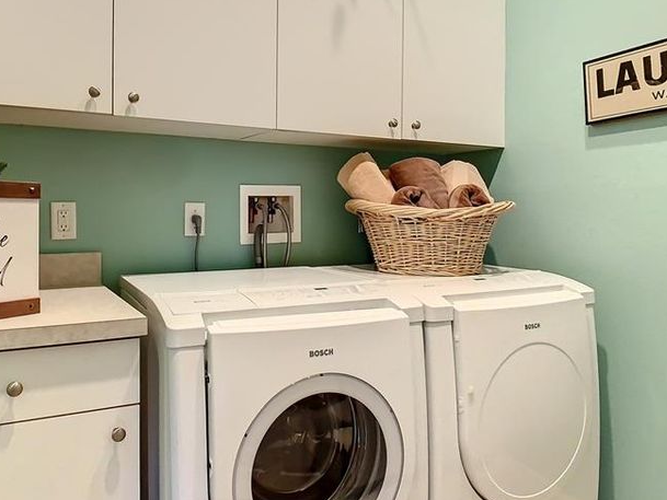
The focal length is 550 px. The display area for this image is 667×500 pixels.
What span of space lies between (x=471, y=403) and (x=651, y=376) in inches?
27.8

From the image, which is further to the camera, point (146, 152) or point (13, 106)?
point (146, 152)

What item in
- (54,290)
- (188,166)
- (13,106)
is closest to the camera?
(13,106)

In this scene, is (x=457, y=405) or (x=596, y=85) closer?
(x=457, y=405)

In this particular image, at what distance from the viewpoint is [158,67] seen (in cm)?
146

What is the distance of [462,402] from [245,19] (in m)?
1.23

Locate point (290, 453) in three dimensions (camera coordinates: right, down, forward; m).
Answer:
(-0.11, 0.49, 1.34)

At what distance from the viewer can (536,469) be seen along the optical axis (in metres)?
1.60

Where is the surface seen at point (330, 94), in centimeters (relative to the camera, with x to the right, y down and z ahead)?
(-1, -51, 176)

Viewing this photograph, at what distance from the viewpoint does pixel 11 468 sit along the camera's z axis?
1078mm

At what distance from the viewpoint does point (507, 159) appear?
2220mm

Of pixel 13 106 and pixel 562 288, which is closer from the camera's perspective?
pixel 13 106

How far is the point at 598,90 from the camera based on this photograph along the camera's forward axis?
1.86 metres

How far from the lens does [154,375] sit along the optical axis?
1.25 meters

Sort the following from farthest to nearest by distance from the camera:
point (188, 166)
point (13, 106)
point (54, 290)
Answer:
point (188, 166) → point (54, 290) → point (13, 106)

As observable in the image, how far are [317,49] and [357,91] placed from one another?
0.19 m

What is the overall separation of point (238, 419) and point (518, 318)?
2.67 feet

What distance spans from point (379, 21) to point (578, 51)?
2.27 ft

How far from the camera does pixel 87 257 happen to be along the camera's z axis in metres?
1.69

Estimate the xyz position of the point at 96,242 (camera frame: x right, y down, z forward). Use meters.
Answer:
(-0.77, -0.03, 1.73)

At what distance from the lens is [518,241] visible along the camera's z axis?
2200 mm

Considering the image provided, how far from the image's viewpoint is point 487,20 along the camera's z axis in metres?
2.13

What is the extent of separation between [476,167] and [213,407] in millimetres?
1666
